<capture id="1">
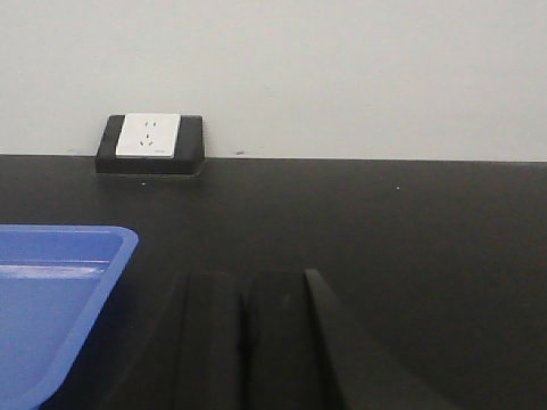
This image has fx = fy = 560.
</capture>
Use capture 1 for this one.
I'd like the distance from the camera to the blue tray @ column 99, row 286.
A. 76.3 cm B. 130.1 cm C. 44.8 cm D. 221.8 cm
C.
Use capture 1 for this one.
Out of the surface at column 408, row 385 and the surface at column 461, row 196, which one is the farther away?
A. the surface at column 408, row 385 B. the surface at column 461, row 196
B.
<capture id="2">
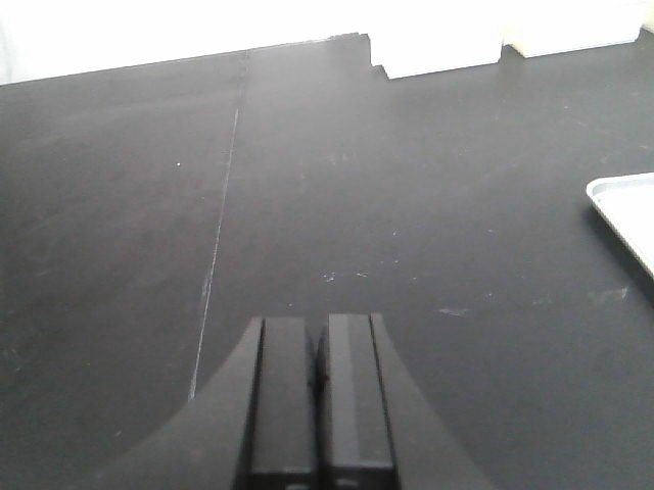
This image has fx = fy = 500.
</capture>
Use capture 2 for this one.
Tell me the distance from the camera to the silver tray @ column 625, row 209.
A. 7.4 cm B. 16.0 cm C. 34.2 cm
C.
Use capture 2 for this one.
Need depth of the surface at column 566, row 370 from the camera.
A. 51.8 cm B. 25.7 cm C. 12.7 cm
B.
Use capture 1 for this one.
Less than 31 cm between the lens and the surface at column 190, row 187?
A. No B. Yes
A.
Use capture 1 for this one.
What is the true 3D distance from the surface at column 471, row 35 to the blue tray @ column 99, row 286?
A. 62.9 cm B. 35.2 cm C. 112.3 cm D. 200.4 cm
A.
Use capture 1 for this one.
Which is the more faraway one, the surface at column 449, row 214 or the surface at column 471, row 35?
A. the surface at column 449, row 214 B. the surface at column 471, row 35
B.
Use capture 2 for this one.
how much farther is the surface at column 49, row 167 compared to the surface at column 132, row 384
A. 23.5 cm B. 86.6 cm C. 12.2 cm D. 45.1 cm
A.
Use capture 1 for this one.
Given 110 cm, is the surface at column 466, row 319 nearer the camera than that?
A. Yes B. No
A.
